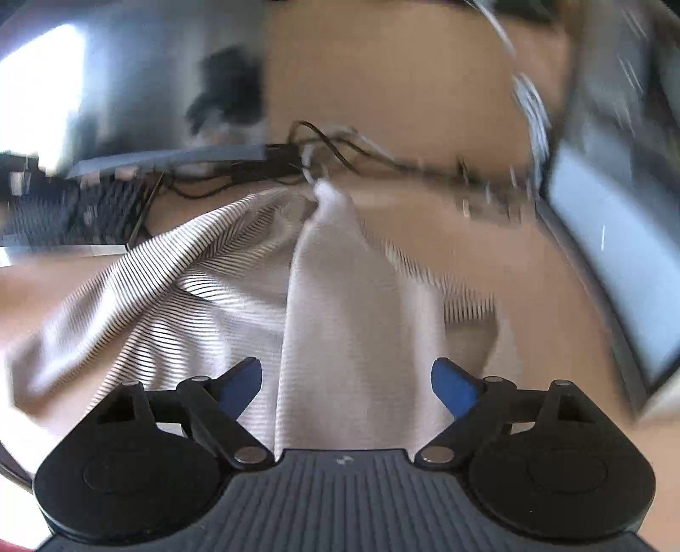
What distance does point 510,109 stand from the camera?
356mm

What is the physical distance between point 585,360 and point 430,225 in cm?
21.0

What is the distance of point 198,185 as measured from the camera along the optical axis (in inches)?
15.47

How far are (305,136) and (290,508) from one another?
0.469 m

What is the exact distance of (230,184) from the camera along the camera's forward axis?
1.278 feet

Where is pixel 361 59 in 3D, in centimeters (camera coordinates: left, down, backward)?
(-2.1, -32.4, -35.9)

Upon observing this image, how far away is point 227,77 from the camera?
0.788 ft

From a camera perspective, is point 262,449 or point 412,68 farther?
point 412,68

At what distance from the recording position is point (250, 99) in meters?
0.252

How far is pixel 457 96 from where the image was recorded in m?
0.367

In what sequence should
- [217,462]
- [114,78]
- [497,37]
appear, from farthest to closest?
[497,37], [114,78], [217,462]

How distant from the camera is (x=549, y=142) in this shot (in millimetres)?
363

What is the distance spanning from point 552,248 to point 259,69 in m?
0.364

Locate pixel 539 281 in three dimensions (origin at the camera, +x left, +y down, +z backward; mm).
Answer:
(-188, -8, -269)

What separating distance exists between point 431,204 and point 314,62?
0.270 m

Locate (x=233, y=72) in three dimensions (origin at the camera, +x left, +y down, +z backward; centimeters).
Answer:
(10.7, -20.7, -23.7)

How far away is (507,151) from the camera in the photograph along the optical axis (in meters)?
0.399

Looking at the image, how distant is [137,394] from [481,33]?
49.5 cm

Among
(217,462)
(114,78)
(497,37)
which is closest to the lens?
(217,462)

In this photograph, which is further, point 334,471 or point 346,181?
point 346,181

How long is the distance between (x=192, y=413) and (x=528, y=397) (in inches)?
3.61

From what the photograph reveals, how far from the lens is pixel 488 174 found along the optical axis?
41.9cm

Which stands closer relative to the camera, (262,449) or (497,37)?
(262,449)
